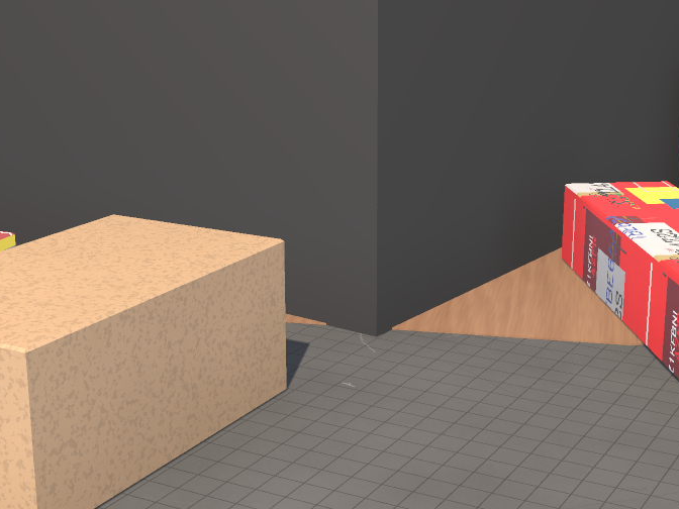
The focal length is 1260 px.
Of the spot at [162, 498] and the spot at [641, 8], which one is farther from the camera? spot at [641, 8]
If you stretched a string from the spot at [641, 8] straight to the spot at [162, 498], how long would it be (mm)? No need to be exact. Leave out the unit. 386
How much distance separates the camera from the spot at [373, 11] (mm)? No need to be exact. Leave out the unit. 441
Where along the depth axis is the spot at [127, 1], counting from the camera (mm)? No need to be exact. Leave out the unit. 510
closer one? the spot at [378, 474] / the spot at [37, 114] spot at [378, 474]
